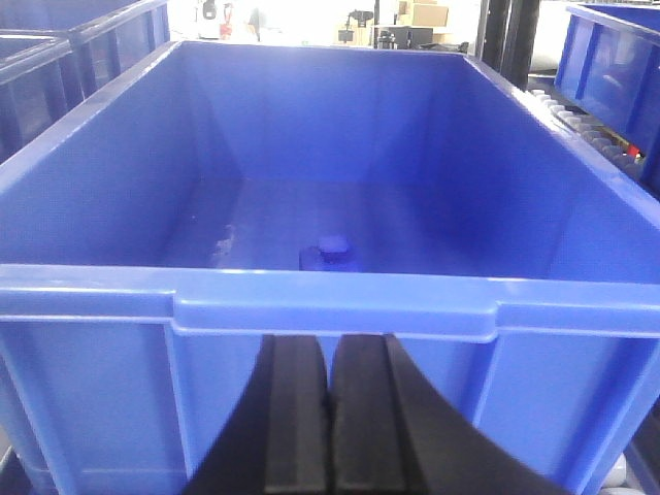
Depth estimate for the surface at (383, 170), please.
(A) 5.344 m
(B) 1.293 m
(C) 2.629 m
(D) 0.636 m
D
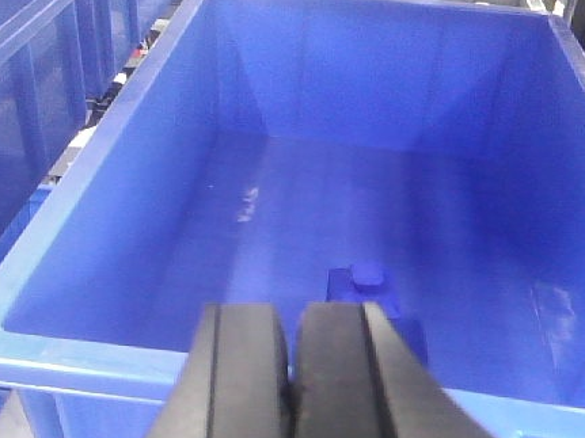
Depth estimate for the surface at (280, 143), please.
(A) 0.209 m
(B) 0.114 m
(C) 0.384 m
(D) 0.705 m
D
